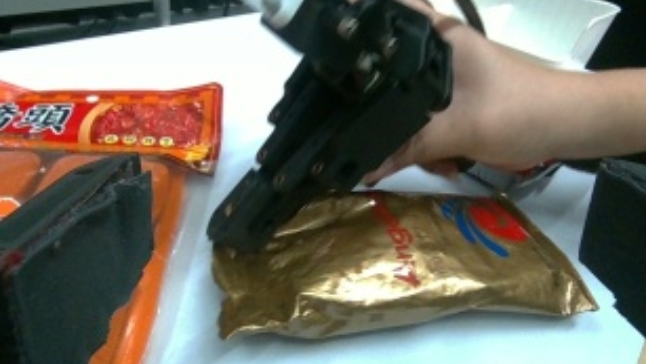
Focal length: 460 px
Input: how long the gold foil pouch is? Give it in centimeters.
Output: 17.7
